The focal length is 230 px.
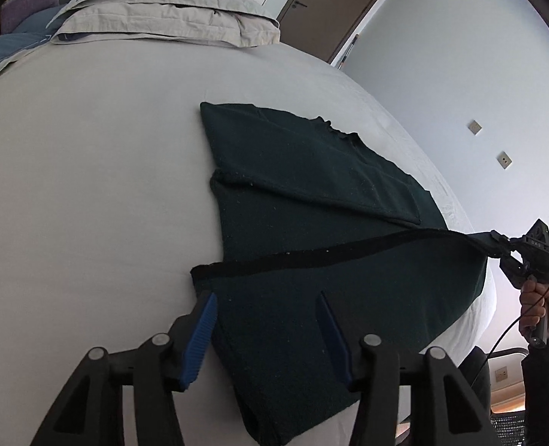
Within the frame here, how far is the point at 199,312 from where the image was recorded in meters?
0.09

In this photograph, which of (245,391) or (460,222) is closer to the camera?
(245,391)

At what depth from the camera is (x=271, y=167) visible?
22.4 centimetres

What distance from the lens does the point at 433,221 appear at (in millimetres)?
373

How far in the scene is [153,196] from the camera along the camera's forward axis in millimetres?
164

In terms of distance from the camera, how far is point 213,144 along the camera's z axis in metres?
0.22

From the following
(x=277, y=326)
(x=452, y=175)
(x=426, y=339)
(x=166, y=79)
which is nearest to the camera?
(x=277, y=326)

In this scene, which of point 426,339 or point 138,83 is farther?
point 138,83

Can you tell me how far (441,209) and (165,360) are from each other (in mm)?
660

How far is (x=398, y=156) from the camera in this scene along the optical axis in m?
0.56

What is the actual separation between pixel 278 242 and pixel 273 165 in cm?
8.8

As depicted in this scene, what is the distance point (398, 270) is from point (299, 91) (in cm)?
46.1

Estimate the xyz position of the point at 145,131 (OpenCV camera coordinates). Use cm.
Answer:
(-13.2, -9.7, 20.2)

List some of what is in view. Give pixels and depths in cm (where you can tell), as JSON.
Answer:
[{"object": "dark green knitted garment", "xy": [314, 214], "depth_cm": 21.8}, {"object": "brown door", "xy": [337, 5]}, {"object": "white bed", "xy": [94, 183], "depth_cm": 14.5}]

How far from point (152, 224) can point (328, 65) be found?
1502 millimetres

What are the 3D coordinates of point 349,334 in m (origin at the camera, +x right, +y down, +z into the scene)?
(0.029, 0.041, 0.077)

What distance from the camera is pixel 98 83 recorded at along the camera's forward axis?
21.9cm

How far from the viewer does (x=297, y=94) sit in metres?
0.47
